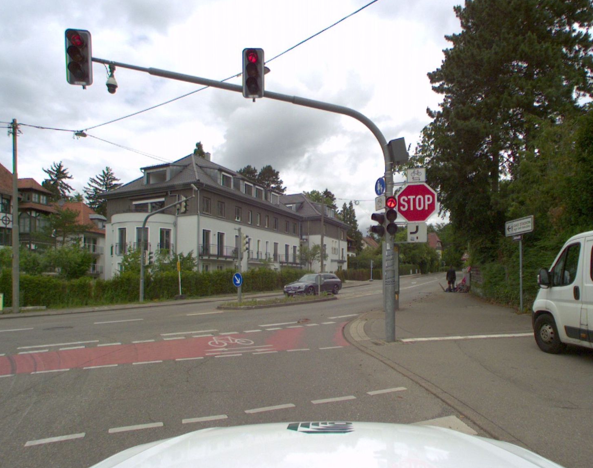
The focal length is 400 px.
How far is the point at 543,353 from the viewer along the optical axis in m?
6.85

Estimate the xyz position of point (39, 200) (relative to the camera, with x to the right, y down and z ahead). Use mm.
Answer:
(-30011, -3740, 48522)

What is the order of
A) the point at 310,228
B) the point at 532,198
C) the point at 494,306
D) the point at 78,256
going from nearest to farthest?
the point at 532,198 → the point at 494,306 → the point at 78,256 → the point at 310,228

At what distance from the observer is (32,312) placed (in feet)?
70.6

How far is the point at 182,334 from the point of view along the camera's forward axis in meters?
10.1

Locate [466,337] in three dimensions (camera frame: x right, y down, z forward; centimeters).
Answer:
(383, 232, 863)

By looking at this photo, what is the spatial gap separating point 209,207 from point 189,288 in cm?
1169

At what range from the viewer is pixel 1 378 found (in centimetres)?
598

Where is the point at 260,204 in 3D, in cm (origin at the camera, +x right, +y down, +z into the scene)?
(-405, -315, 4511)

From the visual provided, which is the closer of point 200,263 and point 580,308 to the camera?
point 580,308

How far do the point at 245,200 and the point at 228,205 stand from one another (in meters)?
2.67

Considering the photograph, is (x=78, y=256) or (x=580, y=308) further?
(x=78, y=256)

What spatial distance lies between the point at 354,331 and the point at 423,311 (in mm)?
4875

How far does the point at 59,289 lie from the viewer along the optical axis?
23.5 m

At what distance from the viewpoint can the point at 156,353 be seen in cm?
763

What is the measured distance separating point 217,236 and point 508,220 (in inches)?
1103

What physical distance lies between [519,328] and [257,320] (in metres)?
7.64

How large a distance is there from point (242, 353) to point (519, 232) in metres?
10.4

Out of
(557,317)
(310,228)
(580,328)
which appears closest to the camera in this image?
(580,328)

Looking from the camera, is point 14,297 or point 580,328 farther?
point 14,297

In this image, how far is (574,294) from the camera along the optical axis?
618cm

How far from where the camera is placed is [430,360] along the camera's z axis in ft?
21.5

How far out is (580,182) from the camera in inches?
396
